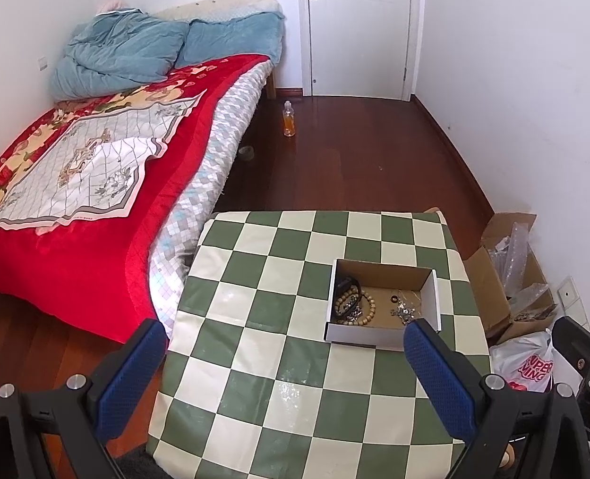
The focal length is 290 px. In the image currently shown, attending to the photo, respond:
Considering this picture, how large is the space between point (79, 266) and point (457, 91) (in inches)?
78.41

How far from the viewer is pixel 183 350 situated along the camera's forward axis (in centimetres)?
45.4

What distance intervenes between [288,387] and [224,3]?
7.761 feet

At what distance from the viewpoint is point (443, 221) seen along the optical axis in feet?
2.103

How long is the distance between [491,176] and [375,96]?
1437mm

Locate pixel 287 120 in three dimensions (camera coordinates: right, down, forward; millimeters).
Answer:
(-43, -746, 1715)

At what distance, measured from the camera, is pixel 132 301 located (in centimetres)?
54.4

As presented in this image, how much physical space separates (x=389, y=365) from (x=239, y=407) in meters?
0.250

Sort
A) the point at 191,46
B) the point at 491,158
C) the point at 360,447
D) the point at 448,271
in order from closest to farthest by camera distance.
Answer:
the point at 360,447
the point at 448,271
the point at 491,158
the point at 191,46

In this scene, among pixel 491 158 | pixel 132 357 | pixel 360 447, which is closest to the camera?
pixel 132 357

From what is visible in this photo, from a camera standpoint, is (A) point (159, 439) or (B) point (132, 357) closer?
(B) point (132, 357)

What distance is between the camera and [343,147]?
1.685m

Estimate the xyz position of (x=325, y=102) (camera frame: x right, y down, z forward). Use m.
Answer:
(0.258, -1.110, 2.165)

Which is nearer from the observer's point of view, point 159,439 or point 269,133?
point 159,439

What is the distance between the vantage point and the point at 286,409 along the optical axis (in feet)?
1.282

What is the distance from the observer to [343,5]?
163.9cm

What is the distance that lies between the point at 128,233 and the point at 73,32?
2.088 meters

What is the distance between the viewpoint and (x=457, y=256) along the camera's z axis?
56.9 cm

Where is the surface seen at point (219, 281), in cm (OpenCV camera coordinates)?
(-14.7, 8.4, 55.1)

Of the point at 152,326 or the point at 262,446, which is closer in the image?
the point at 152,326

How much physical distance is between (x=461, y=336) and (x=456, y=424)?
479 mm

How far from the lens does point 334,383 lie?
416 mm

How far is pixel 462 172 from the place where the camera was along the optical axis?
147.6 cm
